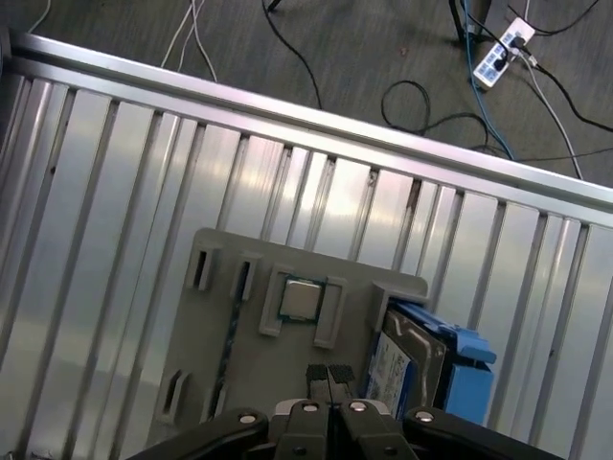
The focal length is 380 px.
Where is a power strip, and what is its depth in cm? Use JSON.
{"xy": [503, 49], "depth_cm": 117.8}
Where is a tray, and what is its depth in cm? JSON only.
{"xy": [250, 288], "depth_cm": 30.7}
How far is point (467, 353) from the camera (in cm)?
17.6
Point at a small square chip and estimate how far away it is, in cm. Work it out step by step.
Pixel: (302, 300)
Endpoints: (296, 320), (305, 280)
Span in the image = √((305 − 296)² + (320 − 280)²) = 41 px
Physical span ≈ 3.5 cm
Distance = focal length × physical span / span in the image = 380 × 3.5 / 41 = 32.4 cm
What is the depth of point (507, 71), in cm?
120.0
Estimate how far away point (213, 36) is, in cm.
119.3
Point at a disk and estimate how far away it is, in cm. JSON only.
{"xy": [414, 357], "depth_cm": 21.5}
